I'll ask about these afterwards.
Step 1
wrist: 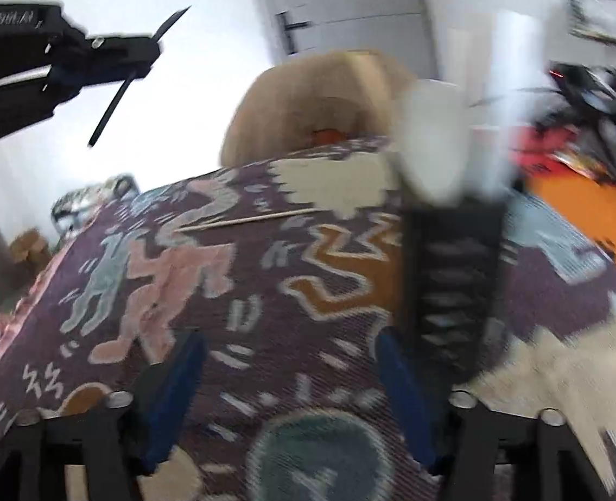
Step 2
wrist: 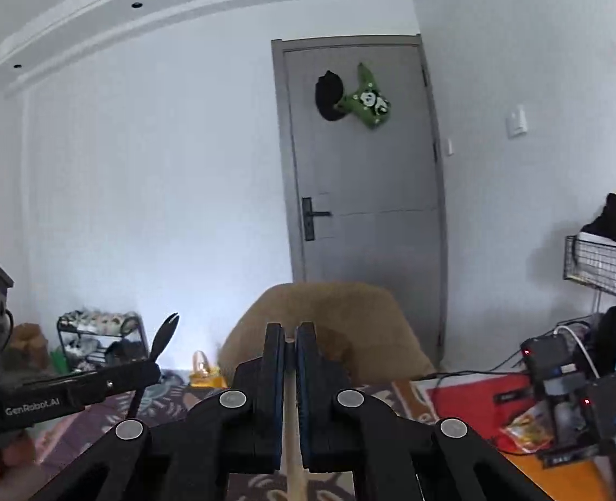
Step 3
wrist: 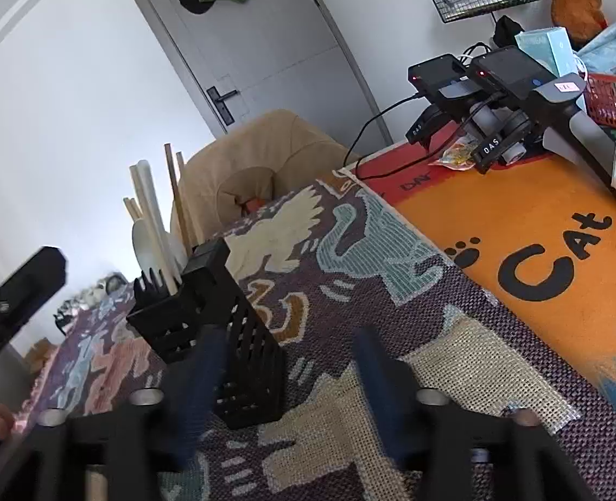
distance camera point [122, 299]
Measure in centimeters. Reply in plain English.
That's 60.1 centimeters.
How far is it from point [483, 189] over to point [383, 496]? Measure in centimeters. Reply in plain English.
About 33.1 centimeters.
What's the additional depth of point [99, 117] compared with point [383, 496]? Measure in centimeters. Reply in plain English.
Point [99, 117] is farther by 135.6 centimeters.
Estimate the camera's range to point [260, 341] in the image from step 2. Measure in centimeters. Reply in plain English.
Close to 84.9 centimeters.
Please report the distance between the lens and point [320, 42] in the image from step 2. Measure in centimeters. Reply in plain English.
The depth is 161.1 centimeters.
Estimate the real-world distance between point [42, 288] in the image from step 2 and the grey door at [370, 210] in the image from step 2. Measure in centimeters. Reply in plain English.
About 236.8 centimeters.
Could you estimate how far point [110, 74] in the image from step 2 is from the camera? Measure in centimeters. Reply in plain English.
The camera is 166.8 centimeters from point [110, 74] in the image from step 2.
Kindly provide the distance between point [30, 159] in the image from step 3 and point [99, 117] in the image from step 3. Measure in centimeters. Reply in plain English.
It comes to 57.3 centimeters.
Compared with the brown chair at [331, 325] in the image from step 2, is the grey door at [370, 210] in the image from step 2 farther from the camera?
yes
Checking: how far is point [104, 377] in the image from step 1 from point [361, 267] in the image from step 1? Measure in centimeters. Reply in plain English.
That's roughly 24.3 centimeters.
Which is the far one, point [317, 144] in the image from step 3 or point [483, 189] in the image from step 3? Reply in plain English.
Point [317, 144] in the image from step 3 is the more distant one.
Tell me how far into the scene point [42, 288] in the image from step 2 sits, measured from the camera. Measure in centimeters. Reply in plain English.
Close to 191.8 centimeters.
